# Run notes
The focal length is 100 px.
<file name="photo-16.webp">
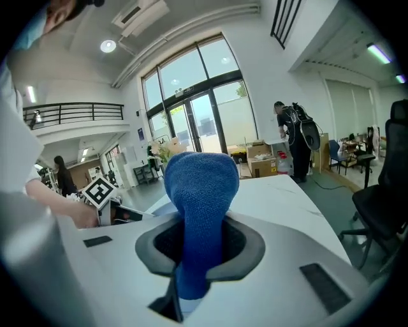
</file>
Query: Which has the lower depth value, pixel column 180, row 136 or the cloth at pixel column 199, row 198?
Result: The cloth at pixel column 199, row 198.
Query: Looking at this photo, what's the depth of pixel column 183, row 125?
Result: The camera is 291 centimetres from pixel column 183, row 125.
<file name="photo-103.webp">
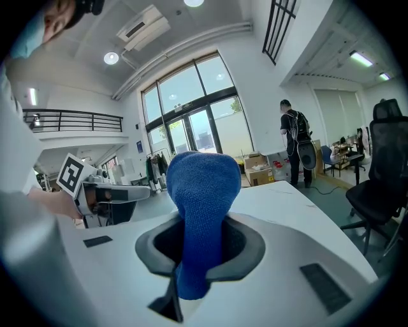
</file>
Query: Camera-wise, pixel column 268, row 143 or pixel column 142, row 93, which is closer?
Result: The closer one is pixel column 268, row 143.
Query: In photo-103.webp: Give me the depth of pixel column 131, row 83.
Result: Looks like 276 centimetres.
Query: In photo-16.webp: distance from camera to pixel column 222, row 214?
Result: The camera is 8 centimetres from pixel column 222, row 214.
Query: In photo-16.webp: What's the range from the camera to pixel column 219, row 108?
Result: Estimated at 246 centimetres.
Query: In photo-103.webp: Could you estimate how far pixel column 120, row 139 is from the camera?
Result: Close to 324 centimetres.
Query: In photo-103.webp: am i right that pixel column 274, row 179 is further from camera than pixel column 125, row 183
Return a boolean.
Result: false
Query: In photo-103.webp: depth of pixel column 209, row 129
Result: 280 centimetres or so.
